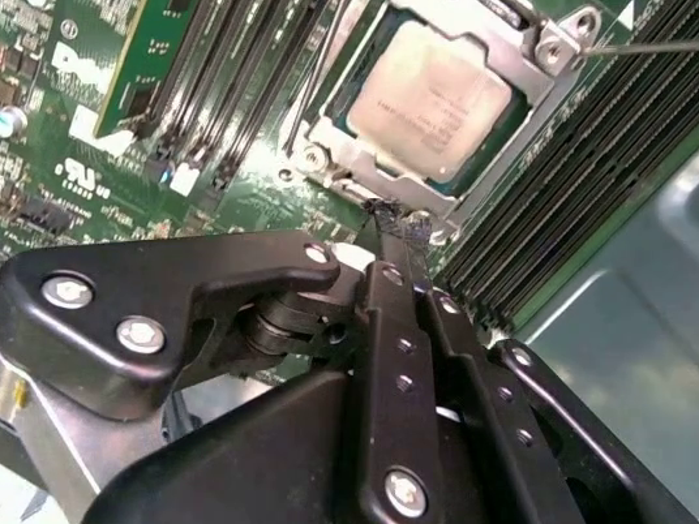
Input: How far is the surface at <432, 146> from where the picture was taken?
Output: 17.6 centimetres
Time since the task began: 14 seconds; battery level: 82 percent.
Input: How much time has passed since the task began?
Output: 14 seconds have passed since the task began.
Input: Depth check: which is nearer the camera, the surface at <211, 411> or the spot located at <524, 28>?
Output: The spot located at <524, 28>
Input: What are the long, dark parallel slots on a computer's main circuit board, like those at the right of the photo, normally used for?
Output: They are normally used to hold plug-in memory modules.
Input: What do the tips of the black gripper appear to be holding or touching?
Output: A small piece of dark mesh-like material
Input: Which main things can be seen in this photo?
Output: A black gripper with silver screws, a green circuit board, a processor in a metal socket frame, rows of dark slots and a grey metal surface are in view.
